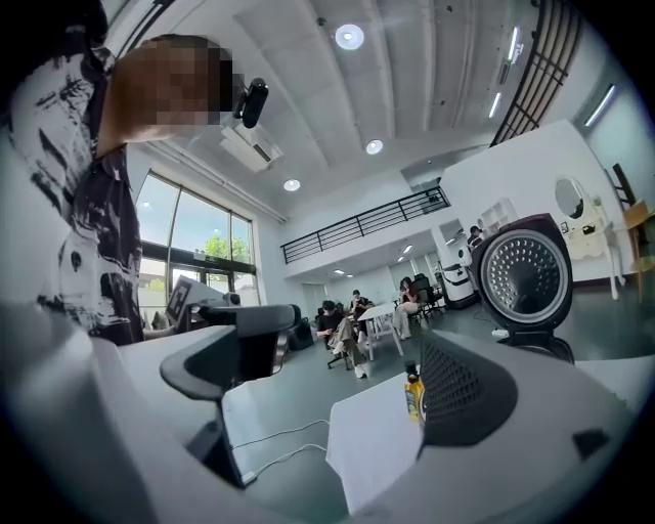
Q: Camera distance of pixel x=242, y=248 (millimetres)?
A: approx. 4553 millimetres
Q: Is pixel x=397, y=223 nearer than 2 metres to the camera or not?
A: no
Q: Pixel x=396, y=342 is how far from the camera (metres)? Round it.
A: approx. 2.14 metres
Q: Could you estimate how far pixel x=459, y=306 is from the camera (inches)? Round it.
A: approx. 118 inches
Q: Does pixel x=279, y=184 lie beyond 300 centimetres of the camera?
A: yes
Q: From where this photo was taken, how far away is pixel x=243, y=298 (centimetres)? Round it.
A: approx. 399 centimetres
